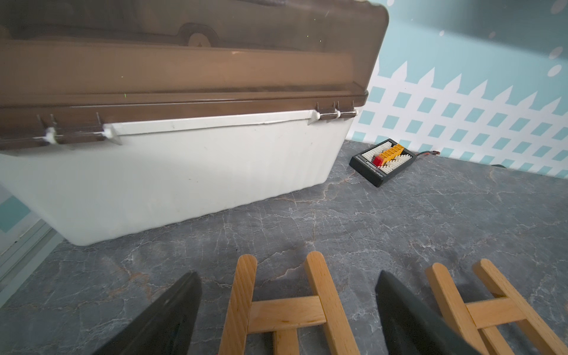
how much further forward from the fingertips to the pale wooden board at (288, 313)
Answer: 3.3 cm
how much further forward from the fingertips to the black connector board at (359, 163)
A: 26.1 cm
B: 18.5 cm
Answer: A
Please say if the black connector board at (359, 163) is on the left or right of the tool.
A: left
B: right
Answer: B
pointing at the pale wooden board at (288, 313): required horizontal and vertical move
A: right: 0.2 cm; down: 8.1 cm
B: right: 0.2 cm; up: 8.1 cm
Answer: A
